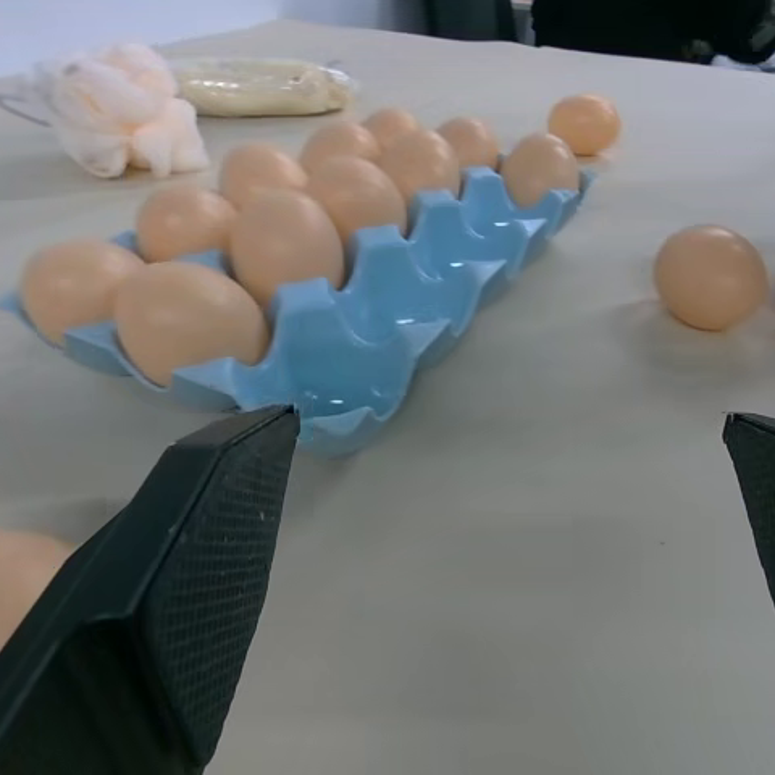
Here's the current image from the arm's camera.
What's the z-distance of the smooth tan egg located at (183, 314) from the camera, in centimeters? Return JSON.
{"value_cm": 18.2}
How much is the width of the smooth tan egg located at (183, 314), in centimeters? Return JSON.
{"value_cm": 3.9}
